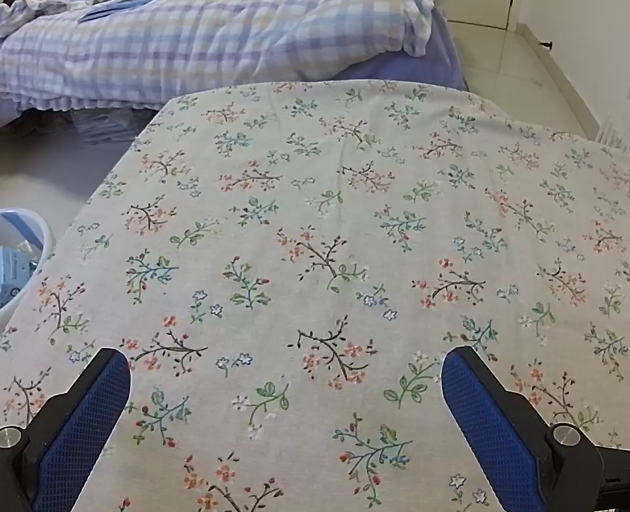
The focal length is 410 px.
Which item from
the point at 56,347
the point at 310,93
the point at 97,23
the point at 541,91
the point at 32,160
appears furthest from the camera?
the point at 541,91

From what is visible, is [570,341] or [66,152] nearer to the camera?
[570,341]

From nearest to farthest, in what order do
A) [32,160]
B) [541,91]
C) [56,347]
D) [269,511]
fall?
[269,511] → [56,347] → [32,160] → [541,91]

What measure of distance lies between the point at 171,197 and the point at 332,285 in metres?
0.185

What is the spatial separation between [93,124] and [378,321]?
1.092 m

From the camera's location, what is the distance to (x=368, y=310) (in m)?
0.286

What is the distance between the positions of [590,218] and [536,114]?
1.259 metres

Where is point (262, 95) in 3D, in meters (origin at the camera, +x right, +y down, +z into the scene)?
(-0.068, -0.214, 0.507)

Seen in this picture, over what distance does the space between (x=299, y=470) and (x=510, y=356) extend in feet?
0.532

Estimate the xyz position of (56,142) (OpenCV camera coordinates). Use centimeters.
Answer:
(-82.5, -36.0, 107.3)

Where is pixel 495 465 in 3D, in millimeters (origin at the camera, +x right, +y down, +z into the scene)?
(43, 49, 79)

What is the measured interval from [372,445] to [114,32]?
0.805 m

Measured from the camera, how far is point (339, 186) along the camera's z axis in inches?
15.16

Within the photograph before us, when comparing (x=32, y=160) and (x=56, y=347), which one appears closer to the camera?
(x=56, y=347)

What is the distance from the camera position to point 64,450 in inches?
2.68

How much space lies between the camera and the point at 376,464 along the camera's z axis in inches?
8.20

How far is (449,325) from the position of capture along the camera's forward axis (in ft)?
0.908

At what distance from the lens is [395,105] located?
1.604ft

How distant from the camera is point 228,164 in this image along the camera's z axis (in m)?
0.411

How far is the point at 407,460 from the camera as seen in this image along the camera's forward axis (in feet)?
0.689

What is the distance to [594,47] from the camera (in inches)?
46.25

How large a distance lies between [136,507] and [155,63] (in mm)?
691

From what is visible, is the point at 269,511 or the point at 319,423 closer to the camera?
the point at 269,511
